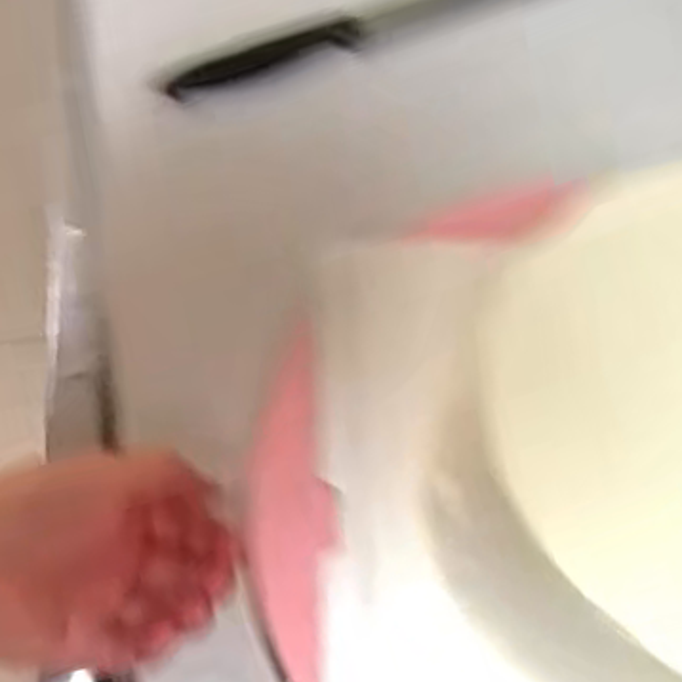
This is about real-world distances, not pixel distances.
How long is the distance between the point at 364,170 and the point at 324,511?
27.2cm

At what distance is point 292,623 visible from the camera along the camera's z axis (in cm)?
43.9

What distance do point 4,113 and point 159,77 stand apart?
2.909 ft

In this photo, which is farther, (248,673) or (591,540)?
(248,673)

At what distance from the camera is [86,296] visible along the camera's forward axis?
706 mm

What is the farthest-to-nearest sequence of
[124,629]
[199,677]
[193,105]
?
[193,105]
[199,677]
[124,629]

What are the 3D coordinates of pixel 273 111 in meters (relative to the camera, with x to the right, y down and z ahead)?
(-0.040, -0.132, 0.695)

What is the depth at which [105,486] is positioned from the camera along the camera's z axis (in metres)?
0.472

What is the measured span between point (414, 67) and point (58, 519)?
1.215ft

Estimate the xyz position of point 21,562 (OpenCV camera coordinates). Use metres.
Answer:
(-0.125, 0.087, 0.455)

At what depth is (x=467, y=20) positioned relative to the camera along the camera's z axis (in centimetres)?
72.4

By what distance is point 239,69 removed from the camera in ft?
2.299

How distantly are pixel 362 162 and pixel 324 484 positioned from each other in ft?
0.881

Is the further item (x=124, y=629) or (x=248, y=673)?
(x=248, y=673)

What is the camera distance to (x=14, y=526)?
1.490ft

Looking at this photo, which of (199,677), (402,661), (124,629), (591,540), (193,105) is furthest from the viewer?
(193,105)

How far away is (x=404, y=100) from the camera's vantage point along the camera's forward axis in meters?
0.701

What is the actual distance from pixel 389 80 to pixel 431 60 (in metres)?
0.028

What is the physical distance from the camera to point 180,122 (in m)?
0.686

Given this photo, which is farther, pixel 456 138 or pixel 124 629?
pixel 456 138

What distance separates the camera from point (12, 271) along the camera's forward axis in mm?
1459

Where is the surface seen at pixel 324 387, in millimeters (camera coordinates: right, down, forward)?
(-7, 19, 476)

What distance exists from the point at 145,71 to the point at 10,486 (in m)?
0.302
